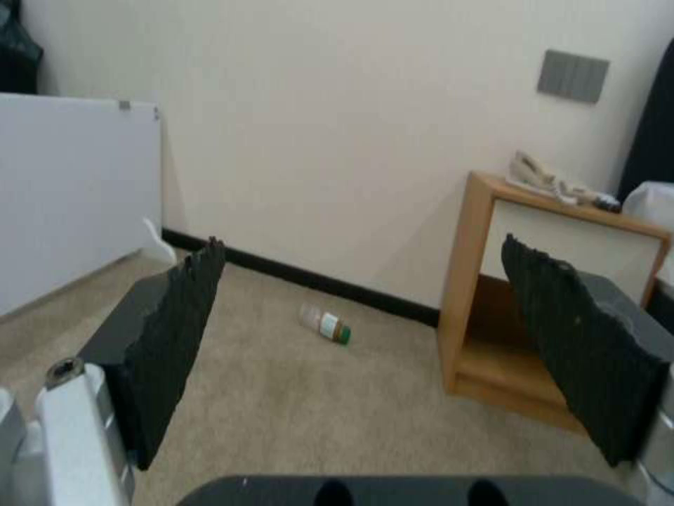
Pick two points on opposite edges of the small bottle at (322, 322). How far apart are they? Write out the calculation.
True size: about 17.2 cm
Endpoints: (300, 311), (350, 337)
Size in the image = sqrt((350 - 300)^2 + (337 - 311)^2) = 56 px
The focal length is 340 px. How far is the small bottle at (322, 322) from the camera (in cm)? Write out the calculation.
Distance from the camera = focal length * true size / size in the image = 340 * 17.2 / 56 = 104.4 cm
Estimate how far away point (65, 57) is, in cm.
125.8
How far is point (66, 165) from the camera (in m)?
0.915
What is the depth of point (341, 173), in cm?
117.3
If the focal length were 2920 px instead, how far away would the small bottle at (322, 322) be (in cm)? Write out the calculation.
Distance from the camera = focal length * true size / size in the image = 2920 * 17.2 / 56 = 896.9 cm
